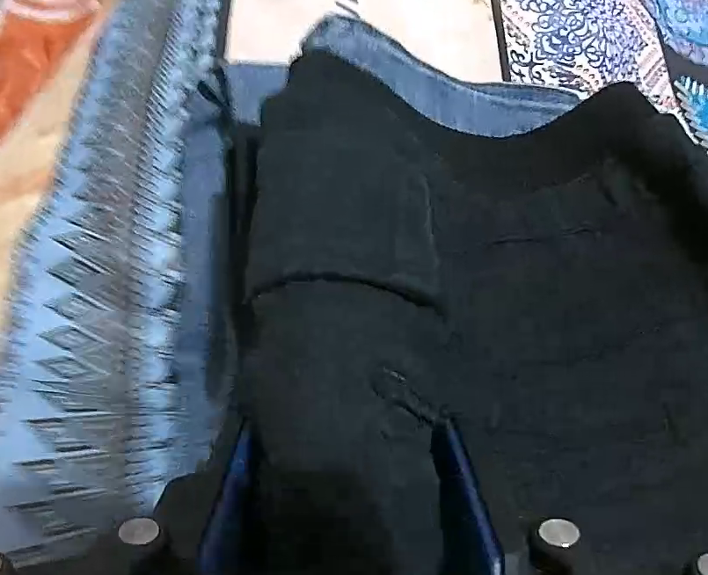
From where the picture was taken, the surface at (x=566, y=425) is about 13.9 cm away.
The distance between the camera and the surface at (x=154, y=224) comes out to 20.2 cm.
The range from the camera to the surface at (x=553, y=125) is 19.7 cm.
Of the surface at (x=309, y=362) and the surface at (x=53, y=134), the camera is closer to the surface at (x=309, y=362).
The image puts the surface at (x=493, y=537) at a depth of 7.4 cm.
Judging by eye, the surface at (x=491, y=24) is 28.7 cm from the camera.
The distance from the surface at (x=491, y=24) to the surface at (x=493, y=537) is 29.6 cm.
